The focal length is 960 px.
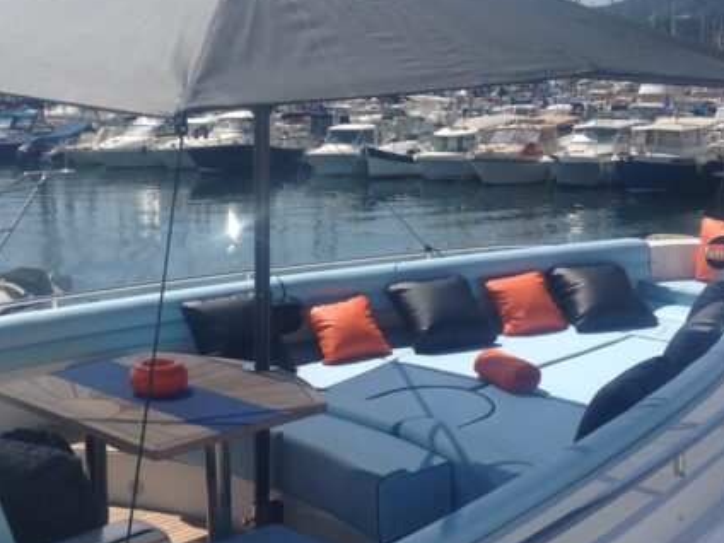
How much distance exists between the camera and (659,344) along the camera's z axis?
5256 millimetres

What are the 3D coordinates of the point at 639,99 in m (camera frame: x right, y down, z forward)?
(13.06, -8.08, 46.11)

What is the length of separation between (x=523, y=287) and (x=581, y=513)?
10.8 ft

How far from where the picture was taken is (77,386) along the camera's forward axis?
10.2ft

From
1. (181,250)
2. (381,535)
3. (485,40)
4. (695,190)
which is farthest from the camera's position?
(695,190)

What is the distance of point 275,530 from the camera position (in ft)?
9.53

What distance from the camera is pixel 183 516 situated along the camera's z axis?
3.68m

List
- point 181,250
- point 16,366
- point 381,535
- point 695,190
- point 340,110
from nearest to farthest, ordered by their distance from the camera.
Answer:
point 381,535, point 16,366, point 181,250, point 695,190, point 340,110

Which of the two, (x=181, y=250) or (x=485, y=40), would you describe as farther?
(x=181, y=250)

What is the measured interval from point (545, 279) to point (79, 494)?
12.4ft

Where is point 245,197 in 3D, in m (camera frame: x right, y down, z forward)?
(-3.46, -2.19, 28.32)

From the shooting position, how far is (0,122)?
3644 centimetres

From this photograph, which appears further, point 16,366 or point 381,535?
point 16,366

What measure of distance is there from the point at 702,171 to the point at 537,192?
4557 mm

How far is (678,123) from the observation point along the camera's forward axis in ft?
95.4

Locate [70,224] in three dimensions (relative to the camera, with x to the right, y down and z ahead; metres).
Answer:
(-6.99, -1.13, 22.89)

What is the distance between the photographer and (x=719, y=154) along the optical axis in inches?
1096

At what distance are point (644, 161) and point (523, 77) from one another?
25537 millimetres

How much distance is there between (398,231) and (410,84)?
20.0m

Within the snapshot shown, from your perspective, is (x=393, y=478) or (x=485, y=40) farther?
(x=393, y=478)

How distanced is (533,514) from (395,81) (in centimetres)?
110

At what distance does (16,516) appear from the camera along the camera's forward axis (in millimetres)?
2398

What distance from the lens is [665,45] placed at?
118 inches
